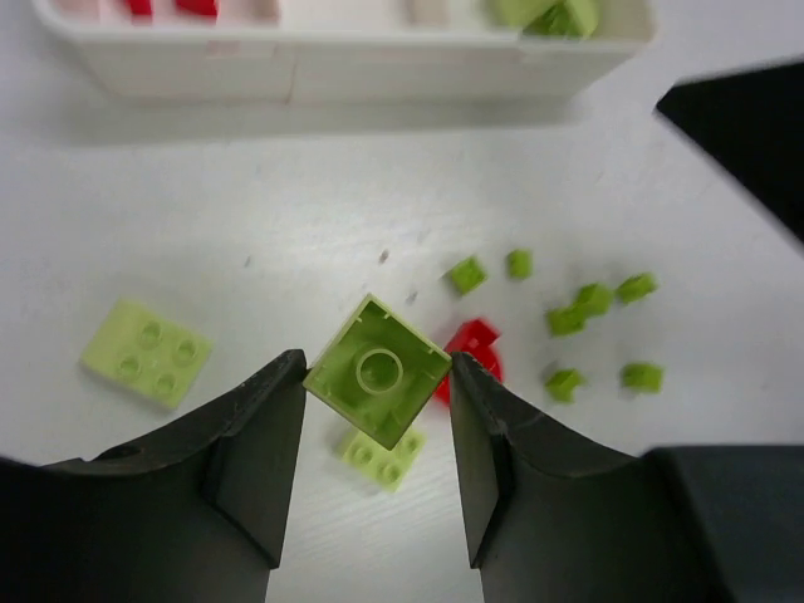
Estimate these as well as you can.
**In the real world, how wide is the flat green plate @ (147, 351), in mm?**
34

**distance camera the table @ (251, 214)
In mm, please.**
256

